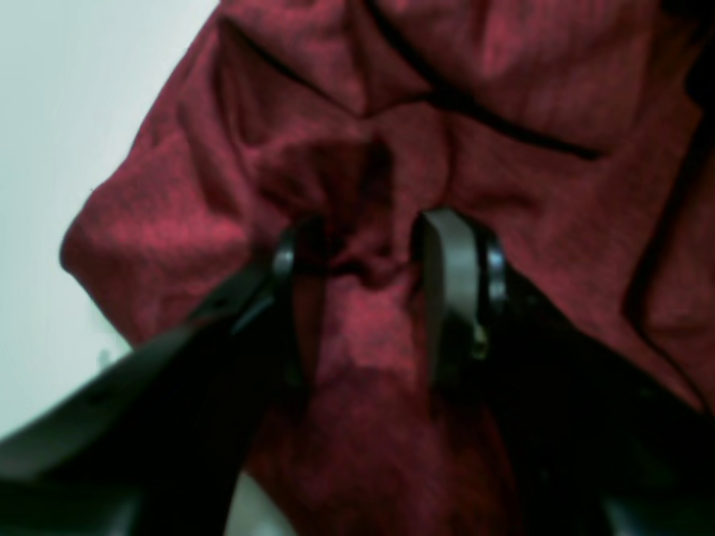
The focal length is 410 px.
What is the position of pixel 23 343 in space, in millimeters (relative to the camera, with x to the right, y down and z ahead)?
(-114, 26, 145)

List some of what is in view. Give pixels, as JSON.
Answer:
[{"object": "shirt", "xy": [497, 97]}]

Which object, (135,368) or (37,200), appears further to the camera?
(37,200)

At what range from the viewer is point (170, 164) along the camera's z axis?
0.12m

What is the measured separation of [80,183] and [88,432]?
0.11 meters

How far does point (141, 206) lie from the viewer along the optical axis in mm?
121

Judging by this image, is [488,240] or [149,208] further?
[149,208]

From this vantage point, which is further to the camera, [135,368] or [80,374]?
[80,374]

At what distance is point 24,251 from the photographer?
0.462ft

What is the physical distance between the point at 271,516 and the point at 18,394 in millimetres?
98

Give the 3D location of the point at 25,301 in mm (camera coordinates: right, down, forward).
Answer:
(-111, 12, 143)

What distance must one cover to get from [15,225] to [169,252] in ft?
0.21

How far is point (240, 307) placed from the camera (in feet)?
0.28

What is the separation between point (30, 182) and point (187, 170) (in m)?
0.06

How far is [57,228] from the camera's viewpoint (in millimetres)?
139

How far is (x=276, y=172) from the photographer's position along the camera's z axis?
4.61 inches

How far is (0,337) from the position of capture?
146 millimetres

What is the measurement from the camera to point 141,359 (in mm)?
69
